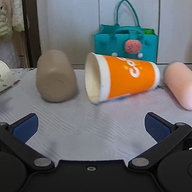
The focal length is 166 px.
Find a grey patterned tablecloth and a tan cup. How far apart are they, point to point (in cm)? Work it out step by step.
Grey patterned tablecloth: at (88, 113), depth ≈ 27.6 cm
Tan cup: at (55, 76), depth ≈ 27.8 cm
Offset in the image plane ≈ 8.4 cm
Depth offset = 27.8 − 27.6 = 0.2 cm
Total distance = √(offset in the image plane² + depth offset²) = √(8.4² + 0.2²) = 8.4 cm
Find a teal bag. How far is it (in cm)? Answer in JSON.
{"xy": [125, 46], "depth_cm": 71.9}
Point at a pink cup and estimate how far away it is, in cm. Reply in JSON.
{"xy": [186, 88], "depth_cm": 25.8}
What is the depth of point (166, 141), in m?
0.069
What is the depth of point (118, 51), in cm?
76.0
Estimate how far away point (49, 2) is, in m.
0.852
